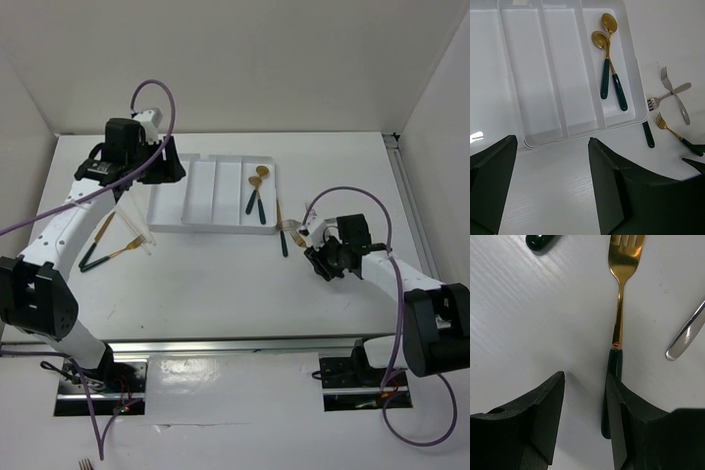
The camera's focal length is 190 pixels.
Do you know how far the fingertips are from the dark-handled utensil @ (648,135)?
(1) 72.2 cm (2) 36.5 cm (3) 142.8 cm
2
